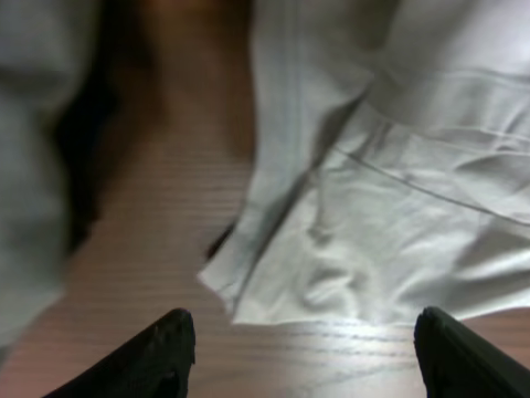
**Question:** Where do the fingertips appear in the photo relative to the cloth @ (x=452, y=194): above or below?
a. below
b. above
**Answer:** a

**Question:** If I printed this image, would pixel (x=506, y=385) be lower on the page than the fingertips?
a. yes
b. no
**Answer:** a

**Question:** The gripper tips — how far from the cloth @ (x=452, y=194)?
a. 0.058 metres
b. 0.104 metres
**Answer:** b

